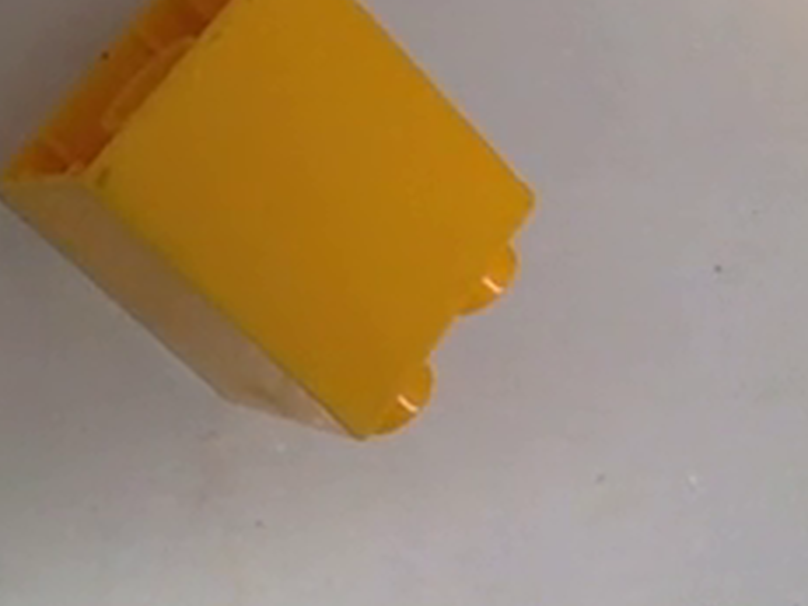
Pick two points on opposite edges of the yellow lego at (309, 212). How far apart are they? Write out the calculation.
Actual size ≈ 4.8 cm
Opposite edges: (117, 40), (445, 334)
Size in pixels = √((445 - 117)² + (334 - 40)²) = 440 px
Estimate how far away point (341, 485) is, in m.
0.168
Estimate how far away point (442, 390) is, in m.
0.174
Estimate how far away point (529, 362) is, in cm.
18.1
